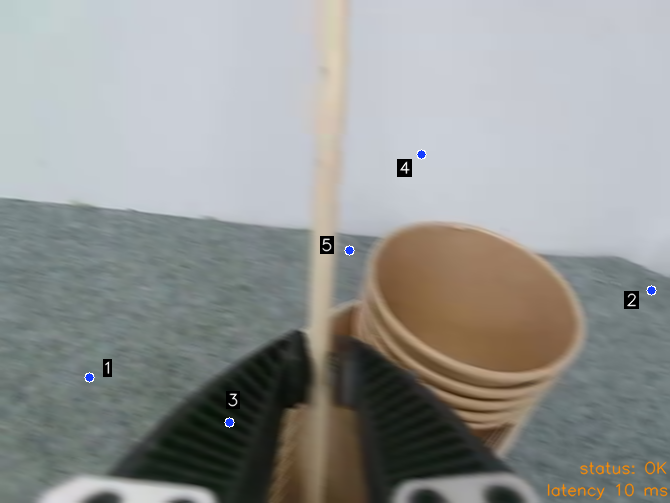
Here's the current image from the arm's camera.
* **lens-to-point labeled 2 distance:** 51.2cm
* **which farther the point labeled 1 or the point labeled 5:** The point labeled 5
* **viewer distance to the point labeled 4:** 45.5cm
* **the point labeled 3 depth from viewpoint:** 9.0cm
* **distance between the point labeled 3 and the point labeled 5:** 37.8cm
